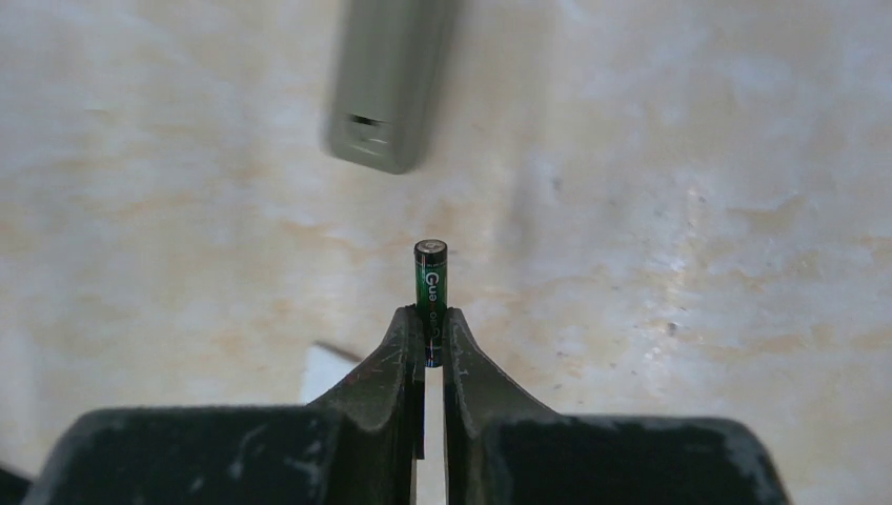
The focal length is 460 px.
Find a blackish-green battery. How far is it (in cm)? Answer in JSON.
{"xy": [428, 247], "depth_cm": 13.4}
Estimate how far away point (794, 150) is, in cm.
17.8
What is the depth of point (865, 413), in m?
0.19
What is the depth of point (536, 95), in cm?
20.0
